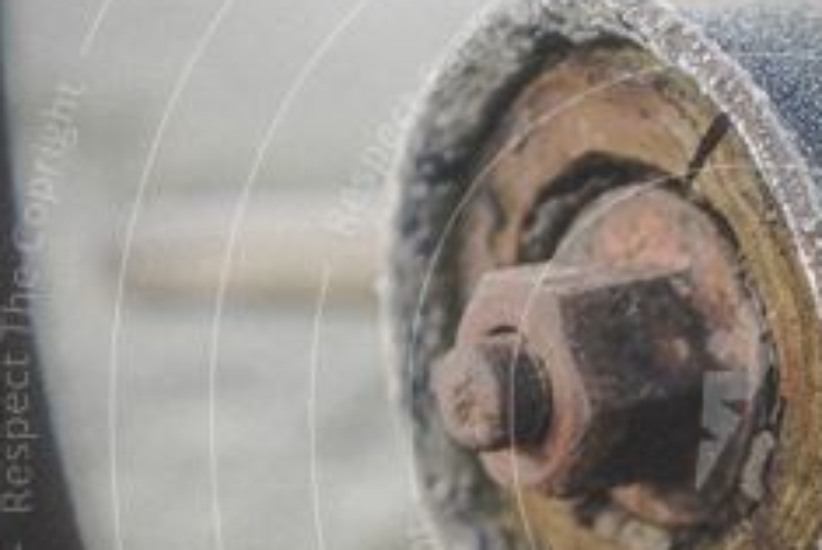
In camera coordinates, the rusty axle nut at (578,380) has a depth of 16.8 inches.
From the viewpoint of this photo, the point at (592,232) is 18.1 inches away.
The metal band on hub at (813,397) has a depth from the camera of 16.8 inches.
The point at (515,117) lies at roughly 18.1 inches from the camera.
